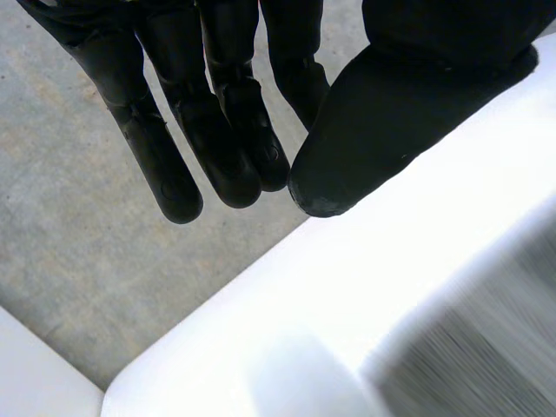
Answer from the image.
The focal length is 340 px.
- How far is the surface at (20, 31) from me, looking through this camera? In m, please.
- 0.495 metres
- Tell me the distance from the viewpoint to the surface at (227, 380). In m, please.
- 0.449 metres
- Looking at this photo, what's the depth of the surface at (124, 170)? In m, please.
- 0.575 metres
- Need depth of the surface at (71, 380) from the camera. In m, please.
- 0.552 metres
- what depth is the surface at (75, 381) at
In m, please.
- 0.559 metres
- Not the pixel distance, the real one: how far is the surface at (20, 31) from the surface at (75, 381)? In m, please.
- 0.551 metres
